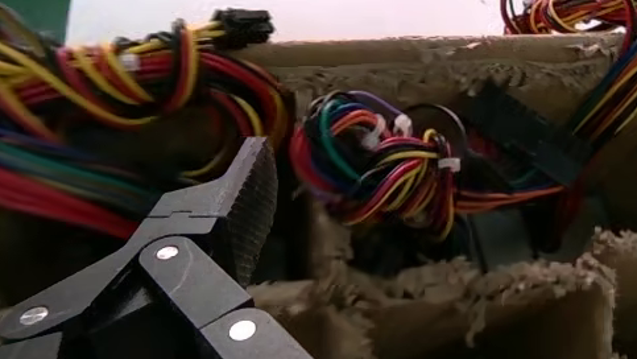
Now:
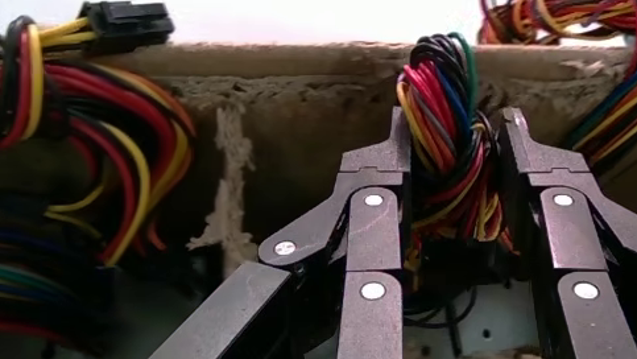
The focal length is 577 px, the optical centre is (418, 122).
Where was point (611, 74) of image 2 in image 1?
[607, 54]
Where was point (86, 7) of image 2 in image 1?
[219, 12]
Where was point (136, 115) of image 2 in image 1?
[254, 91]
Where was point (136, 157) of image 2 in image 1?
[254, 121]
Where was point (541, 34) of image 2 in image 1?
[552, 35]
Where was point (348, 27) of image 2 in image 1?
hidden
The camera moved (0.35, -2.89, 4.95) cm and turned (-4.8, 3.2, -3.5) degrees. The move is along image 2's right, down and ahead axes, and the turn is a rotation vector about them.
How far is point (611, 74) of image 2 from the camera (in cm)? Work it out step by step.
Match in image 1: (607, 54)
Lens distortion: small
With the camera's turn undone = (607, 54) rotated by (4.8, -3.2, 3.5) degrees = (579, 17)
Disparity in y = 17 − 74 = -57 px
Pixels from centre = 17 − 122 = -105 px
Depth = (focal length × move down − pixels from centre × move ahead) ÷ disparity = (577 × (-2.89) − (-105) × 4.95) ÷ (-57) = (-1667.53 − (-519.75)) ÷ (-57) = -1147.78 ÷ (-57) = 20.1 cm
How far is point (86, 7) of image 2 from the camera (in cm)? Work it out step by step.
Match in image 1: (219, 12)
Lens distortion: small
With the camera's turn undone = (219, 12) rotated by (4.8, -3.2, 3.5) degrees = (187, -56)
Disparity in x = 187 − 86 = 101 px
Pixels from centre = 187 − 418 = -231 px
Depth = (focal length × move right − pixels from centre × move ahead) ÷ disparity = (577 × 0.35 − (-231) × 4.95) ÷ 101 = (201.95 − (-1143.45)) ÷ 101 = 1345.4 ÷ 101 = 13.3 cm
